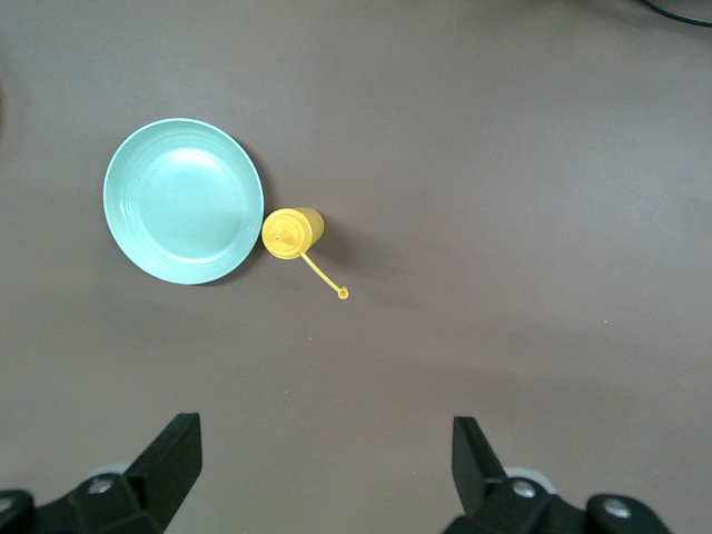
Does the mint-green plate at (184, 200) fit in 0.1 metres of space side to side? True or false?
false
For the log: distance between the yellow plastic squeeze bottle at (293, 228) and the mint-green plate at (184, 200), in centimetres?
22.4 centimetres
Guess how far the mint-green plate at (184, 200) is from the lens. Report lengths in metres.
0.541 metres
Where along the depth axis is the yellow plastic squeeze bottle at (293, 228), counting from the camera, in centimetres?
39.3 centimetres
